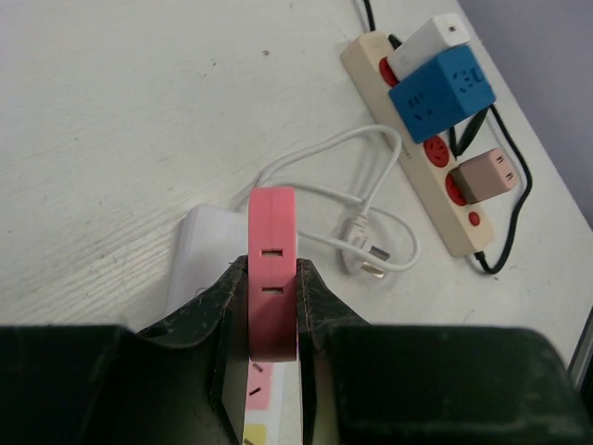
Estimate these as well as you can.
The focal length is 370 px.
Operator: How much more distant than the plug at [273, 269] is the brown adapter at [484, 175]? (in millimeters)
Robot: 217 mm
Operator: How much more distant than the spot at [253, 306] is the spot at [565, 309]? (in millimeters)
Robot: 380 mm
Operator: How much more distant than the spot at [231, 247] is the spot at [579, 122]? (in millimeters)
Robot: 312 mm
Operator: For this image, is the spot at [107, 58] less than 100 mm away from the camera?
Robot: no
